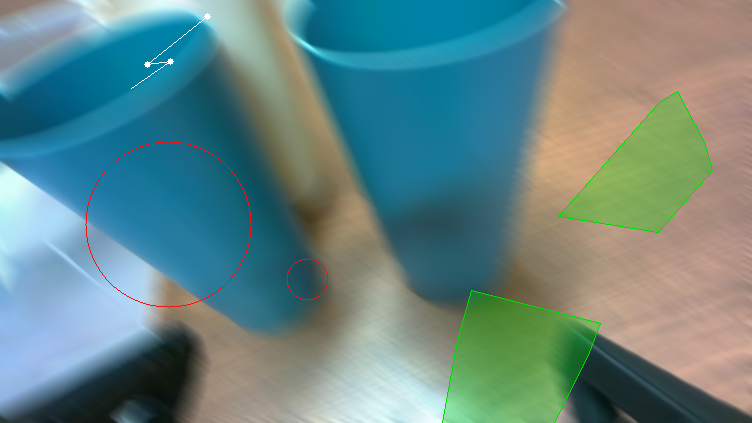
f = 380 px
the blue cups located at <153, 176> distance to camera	0.134 m
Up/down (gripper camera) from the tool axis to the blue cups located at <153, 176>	up
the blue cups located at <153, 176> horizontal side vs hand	left
